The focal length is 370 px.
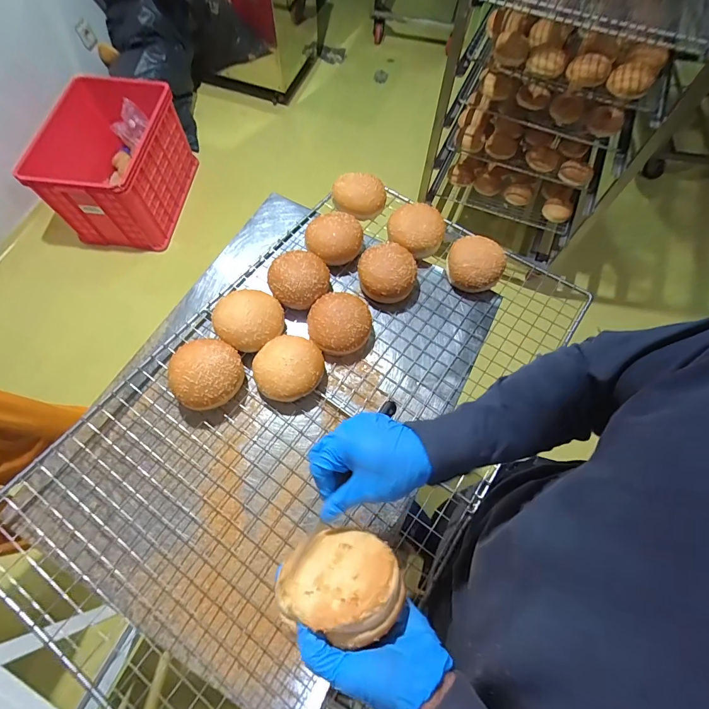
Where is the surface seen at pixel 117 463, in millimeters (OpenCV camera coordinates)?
(-351, 161, 548)

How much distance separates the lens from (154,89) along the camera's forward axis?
1612 millimetres

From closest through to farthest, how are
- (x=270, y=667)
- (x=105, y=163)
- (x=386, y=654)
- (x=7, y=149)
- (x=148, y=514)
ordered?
(x=386, y=654) → (x=270, y=667) → (x=148, y=514) → (x=7, y=149) → (x=105, y=163)

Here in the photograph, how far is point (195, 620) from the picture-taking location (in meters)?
0.472

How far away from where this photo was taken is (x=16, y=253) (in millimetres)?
1635

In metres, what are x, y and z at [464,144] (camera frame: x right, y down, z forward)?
(0.397, -0.757, 1.339)

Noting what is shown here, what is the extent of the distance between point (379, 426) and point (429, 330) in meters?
0.314

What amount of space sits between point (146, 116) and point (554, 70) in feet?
5.455

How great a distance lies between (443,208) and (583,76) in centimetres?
63.0

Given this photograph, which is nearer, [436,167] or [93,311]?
[436,167]

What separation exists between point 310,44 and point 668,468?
2.830 m

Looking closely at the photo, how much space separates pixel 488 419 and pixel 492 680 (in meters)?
0.215

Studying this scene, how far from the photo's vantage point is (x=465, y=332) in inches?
25.11

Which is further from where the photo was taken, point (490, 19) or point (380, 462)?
point (490, 19)

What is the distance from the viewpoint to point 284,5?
191.0cm

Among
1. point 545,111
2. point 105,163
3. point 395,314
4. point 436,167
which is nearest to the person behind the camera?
point 395,314

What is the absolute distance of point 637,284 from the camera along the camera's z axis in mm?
1640

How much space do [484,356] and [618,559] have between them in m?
0.415

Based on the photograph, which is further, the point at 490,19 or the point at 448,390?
the point at 490,19

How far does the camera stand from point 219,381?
21.28 inches

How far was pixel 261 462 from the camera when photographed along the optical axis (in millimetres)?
547

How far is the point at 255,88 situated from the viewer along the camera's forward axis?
83.45 inches

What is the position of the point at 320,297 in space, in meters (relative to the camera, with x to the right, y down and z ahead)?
(-0.057, -0.095, 0.616)
